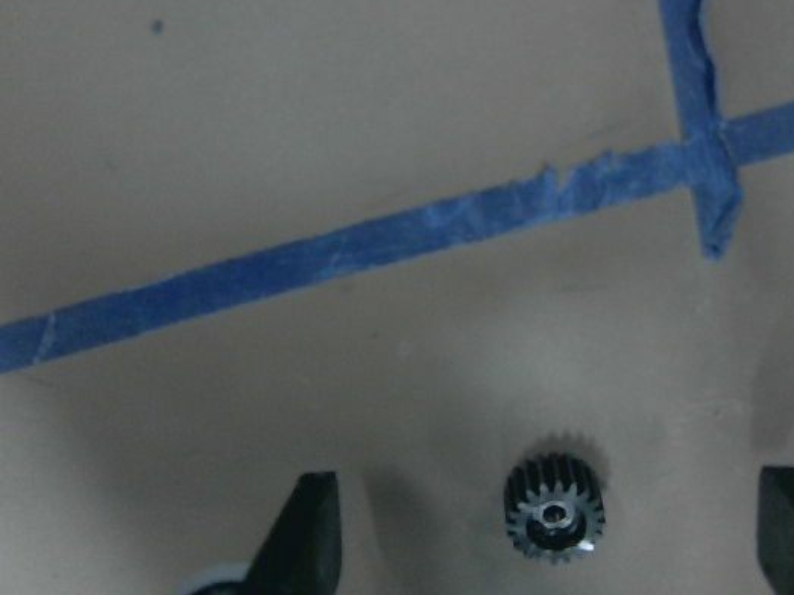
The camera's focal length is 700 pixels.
The straight-line distance between the gripper tips and the small black toothed bearing gear is 6 millimetres.
